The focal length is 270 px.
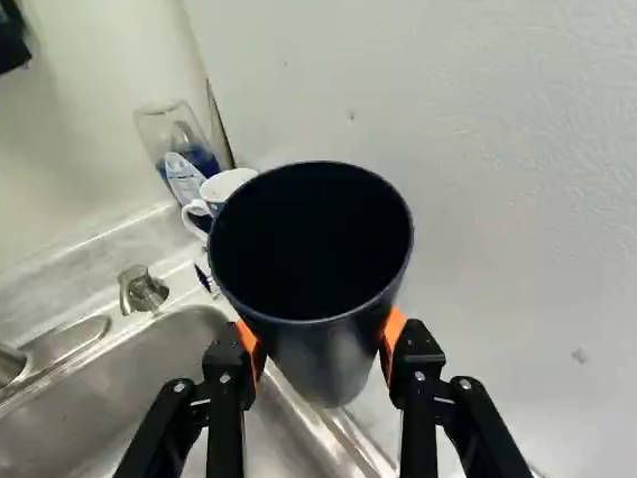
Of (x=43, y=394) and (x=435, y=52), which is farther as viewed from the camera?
(x=43, y=394)

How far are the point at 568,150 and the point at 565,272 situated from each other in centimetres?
6.6

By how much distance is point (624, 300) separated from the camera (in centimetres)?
13.0

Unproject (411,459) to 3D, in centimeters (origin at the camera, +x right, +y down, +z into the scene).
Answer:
(3.2, 7.5, 8.5)

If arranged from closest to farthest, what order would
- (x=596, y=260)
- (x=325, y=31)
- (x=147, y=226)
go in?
(x=596, y=260)
(x=325, y=31)
(x=147, y=226)

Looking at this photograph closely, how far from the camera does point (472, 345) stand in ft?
0.73

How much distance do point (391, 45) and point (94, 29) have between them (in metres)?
0.39

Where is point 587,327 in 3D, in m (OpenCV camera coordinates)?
(0.156, 0.051, 0.147)

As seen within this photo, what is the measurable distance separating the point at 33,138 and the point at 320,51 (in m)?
0.39

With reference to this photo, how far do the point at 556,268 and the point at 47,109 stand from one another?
1.791ft

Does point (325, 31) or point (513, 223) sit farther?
point (325, 31)

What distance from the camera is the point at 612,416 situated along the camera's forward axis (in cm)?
15.6

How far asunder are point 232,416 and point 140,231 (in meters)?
0.45

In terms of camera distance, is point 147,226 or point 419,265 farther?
point 147,226

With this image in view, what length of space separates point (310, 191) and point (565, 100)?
0.398ft

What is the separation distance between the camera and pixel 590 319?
0.14m

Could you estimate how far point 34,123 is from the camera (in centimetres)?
34.2

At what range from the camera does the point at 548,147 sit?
5.13 inches

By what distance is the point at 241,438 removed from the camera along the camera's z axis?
95mm

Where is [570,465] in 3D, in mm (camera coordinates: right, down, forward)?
(208, 186, 196)

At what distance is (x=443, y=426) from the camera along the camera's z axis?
10.8cm

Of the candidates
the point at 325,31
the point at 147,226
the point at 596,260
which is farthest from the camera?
the point at 147,226

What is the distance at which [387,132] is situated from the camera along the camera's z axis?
0.20 meters
